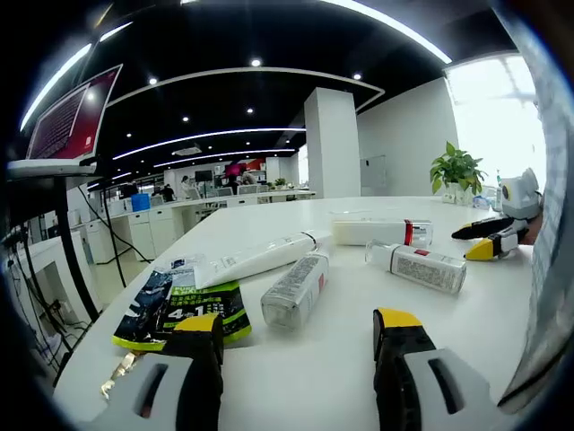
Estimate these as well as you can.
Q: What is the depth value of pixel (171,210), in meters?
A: 2.175
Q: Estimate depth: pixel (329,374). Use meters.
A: 0.077
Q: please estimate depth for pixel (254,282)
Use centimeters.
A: 19.2
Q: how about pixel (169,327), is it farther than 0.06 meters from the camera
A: Yes
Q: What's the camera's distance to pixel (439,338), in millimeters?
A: 82
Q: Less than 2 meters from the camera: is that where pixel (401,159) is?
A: No
